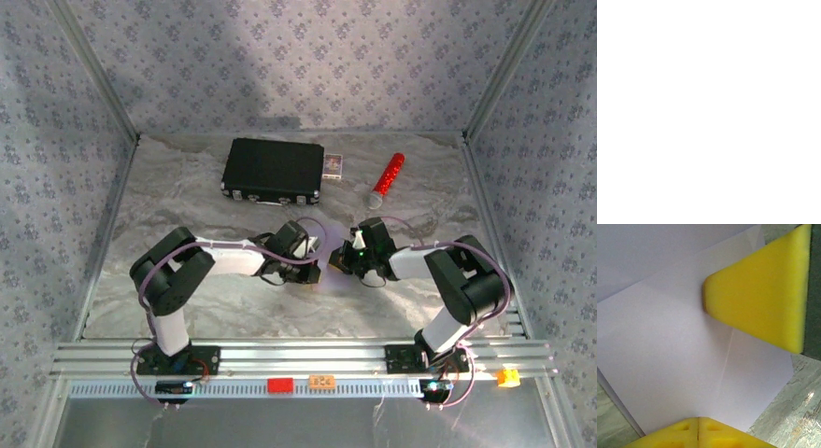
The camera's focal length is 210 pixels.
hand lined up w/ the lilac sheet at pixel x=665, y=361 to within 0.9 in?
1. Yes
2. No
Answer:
2. No
